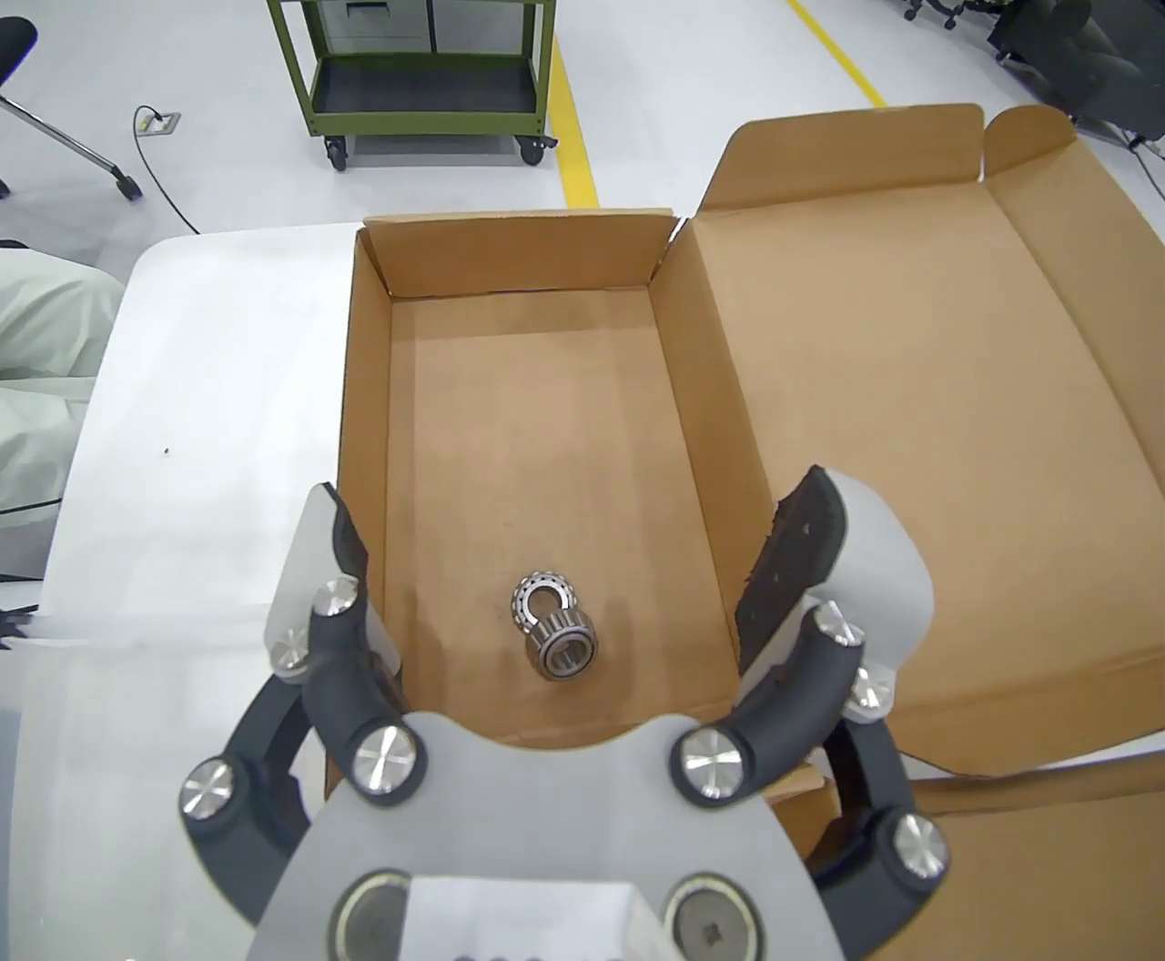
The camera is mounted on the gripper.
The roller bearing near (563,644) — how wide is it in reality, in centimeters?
3.6 cm.
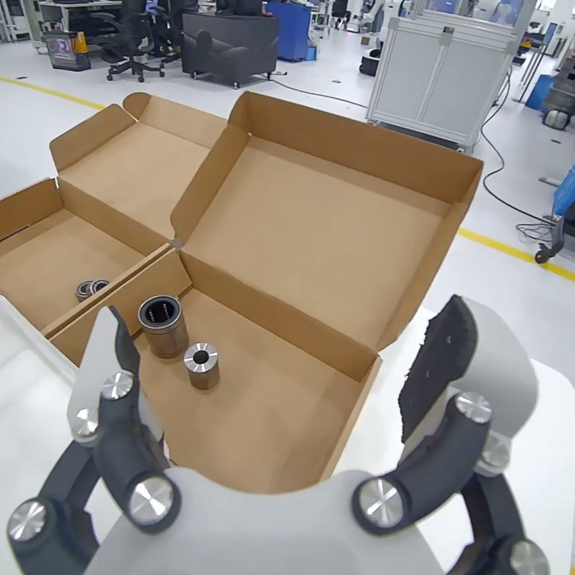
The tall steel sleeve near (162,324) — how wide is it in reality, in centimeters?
4.5 cm.
